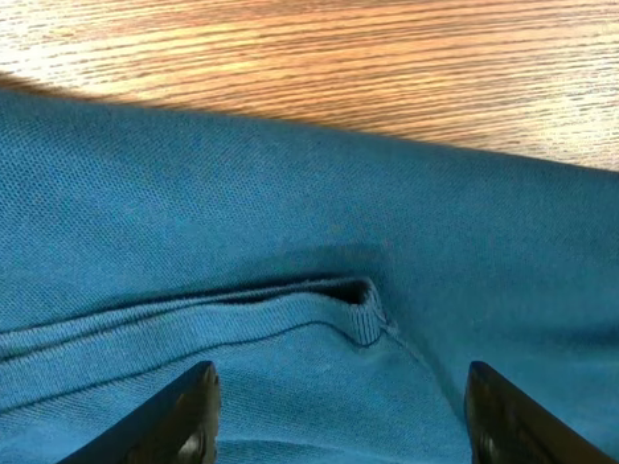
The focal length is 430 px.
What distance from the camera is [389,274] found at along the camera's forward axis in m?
0.166

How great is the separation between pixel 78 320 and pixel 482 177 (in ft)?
0.503

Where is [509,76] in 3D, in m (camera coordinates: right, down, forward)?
(0.079, -0.061, 0.162)

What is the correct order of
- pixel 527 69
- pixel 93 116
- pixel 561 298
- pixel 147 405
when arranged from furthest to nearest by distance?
pixel 561 298 → pixel 527 69 → pixel 93 116 → pixel 147 405

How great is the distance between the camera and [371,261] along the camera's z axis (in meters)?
0.162

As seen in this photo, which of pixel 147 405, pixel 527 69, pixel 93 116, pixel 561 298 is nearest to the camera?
pixel 147 405

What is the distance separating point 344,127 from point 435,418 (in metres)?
0.132

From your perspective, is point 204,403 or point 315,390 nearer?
point 204,403

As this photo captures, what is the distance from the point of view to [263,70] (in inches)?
6.08

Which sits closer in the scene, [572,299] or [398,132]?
[398,132]

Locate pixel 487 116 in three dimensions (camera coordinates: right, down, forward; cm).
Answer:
(7.1, -4.6, 16.6)

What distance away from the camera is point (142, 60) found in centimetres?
15.0

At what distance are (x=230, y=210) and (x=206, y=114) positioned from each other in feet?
0.103

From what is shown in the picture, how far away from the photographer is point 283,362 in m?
0.167

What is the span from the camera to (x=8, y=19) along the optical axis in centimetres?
14.4

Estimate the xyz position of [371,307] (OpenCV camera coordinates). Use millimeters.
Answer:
(23, 28, 161)

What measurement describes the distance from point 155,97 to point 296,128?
0.053m

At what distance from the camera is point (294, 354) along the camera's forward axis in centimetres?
16.6

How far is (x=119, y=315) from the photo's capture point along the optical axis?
157mm

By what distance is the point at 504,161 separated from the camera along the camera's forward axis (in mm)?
163

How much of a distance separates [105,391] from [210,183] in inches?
3.56

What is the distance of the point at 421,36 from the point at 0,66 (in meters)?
0.143

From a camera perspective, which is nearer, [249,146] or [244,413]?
[249,146]
